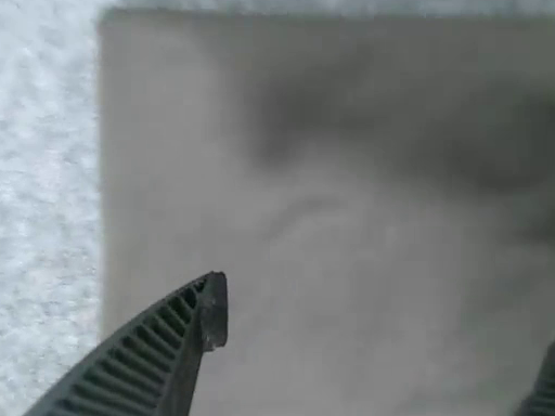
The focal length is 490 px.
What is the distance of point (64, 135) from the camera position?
0.595 feet

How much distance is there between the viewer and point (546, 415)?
0.082 metres

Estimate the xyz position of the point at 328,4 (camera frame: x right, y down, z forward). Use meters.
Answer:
(0.017, -0.066, 0.160)

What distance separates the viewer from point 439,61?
0.148m

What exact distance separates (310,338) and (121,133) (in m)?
0.098

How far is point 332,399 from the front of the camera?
0.177 meters

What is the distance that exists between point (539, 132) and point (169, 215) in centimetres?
12.1

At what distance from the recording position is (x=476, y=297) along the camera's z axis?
0.164m

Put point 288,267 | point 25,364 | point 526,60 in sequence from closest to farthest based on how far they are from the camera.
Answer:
point 526,60 → point 288,267 → point 25,364

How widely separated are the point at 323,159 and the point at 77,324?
12.3 centimetres

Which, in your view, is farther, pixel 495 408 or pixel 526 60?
pixel 495 408

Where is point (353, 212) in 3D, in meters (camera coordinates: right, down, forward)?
(0.025, 0.002, 0.162)

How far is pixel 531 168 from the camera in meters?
0.153

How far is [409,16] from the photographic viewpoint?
0.155 meters

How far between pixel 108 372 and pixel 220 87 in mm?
96

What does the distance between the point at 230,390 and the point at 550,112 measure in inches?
5.56

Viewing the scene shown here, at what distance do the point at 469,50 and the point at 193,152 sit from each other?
0.091 m

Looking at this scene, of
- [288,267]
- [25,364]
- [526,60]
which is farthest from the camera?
[25,364]

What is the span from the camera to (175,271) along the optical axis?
0.173 m

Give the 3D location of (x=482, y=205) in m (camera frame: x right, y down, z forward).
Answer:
(0.065, -0.001, 0.157)

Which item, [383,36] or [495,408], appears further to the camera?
[495,408]

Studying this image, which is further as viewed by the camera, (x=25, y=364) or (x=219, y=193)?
(x=25, y=364)

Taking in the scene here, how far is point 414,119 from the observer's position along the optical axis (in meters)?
0.152
